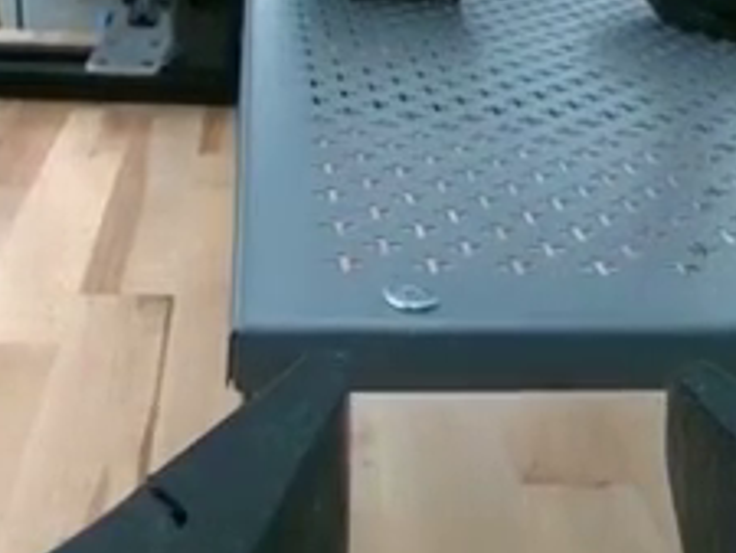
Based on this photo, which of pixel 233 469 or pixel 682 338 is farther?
pixel 682 338

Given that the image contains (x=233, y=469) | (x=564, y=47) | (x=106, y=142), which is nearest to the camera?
(x=233, y=469)

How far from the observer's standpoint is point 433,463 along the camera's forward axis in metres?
0.434

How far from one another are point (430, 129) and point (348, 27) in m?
0.101

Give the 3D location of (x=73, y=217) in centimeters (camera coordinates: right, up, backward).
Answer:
(-16.6, 3.4, -60.7)

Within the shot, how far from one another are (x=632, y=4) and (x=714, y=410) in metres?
0.379

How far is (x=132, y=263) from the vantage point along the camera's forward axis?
22.15 inches

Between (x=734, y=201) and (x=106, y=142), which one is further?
(x=106, y=142)

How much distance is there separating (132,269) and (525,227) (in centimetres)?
35.4

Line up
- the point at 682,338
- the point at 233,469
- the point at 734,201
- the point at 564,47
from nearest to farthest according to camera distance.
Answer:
1. the point at 233,469
2. the point at 682,338
3. the point at 734,201
4. the point at 564,47

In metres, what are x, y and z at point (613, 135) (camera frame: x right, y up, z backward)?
(0.071, 0.041, -0.302)

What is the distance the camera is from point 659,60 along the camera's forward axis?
372 millimetres

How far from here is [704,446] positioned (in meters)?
0.093

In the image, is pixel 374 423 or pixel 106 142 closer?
pixel 374 423

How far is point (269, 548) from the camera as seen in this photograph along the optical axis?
0.234 ft

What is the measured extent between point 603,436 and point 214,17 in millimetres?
442

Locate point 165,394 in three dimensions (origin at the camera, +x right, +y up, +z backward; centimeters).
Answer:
(-8.6, -5.0, -46.3)

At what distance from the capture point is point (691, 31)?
40.5 centimetres

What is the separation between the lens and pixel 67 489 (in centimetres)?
41.5

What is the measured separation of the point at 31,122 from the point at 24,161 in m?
0.067

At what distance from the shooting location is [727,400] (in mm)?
93

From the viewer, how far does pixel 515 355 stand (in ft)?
0.619

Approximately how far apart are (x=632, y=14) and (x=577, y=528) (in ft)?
0.683
